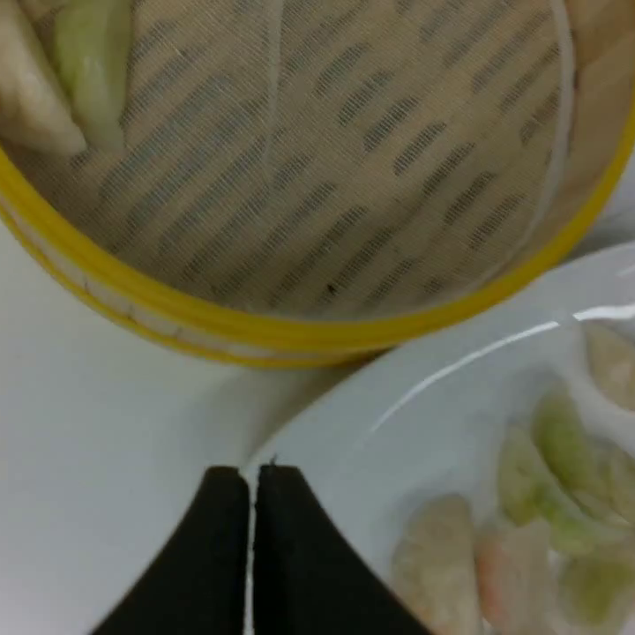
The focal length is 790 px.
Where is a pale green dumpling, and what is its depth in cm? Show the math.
Pixel: (78, 47)
Endpoints: (59, 72), (126, 74)
Apparent span = sqrt((126 - 59)**2 + (74 - 72)**2) = 67 px
True span ~ 2.5 cm
Distance from the camera = focal length * true span / apparent span = 790 * 2.5 / 67 = 29.5 cm
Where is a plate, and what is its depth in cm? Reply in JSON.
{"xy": [392, 444], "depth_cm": 30.6}
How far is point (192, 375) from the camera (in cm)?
30.4
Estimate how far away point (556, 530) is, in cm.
29.4
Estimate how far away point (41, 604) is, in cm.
28.1
